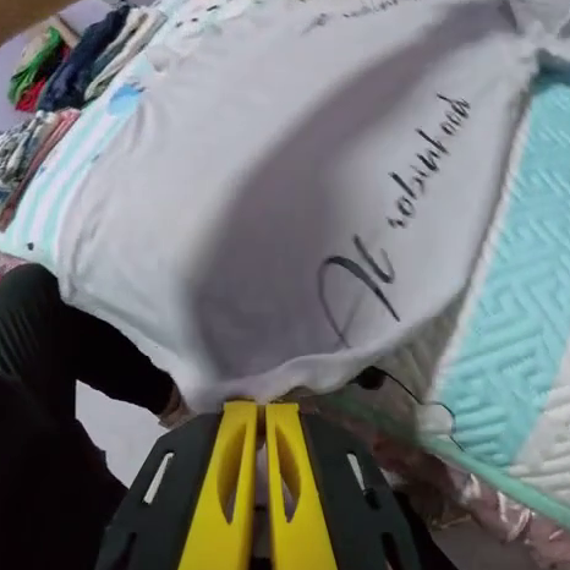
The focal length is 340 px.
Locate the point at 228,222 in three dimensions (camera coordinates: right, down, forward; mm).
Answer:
(-55, -63, 342)

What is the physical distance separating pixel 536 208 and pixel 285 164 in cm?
22.4

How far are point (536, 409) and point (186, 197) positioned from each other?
0.386 metres

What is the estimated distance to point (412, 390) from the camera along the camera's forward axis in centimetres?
22.1

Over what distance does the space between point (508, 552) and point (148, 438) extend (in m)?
1.060

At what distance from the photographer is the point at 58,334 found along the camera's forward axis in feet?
1.657

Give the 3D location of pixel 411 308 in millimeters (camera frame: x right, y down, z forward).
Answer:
(88, 13, 233)

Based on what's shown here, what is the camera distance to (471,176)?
10.31 inches

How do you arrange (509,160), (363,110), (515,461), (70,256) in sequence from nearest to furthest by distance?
(515,461) < (509,160) < (363,110) < (70,256)

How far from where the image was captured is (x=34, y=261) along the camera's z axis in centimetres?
62.7

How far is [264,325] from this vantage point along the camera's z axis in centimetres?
29.2

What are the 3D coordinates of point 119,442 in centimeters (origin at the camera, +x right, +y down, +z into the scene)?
(-58.1, 51.3, 100.4)

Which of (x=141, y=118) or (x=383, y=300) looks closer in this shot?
(x=383, y=300)

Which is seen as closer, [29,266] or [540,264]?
[540,264]

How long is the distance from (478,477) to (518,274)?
5.79 inches

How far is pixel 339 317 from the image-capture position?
0.257 m

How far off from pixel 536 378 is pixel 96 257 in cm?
52.8

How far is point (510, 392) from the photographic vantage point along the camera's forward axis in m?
0.185

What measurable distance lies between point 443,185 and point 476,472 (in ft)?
0.725

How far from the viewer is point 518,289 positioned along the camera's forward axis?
205 mm

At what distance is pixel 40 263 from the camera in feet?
1.977

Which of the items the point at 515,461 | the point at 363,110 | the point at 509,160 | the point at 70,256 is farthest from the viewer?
the point at 70,256
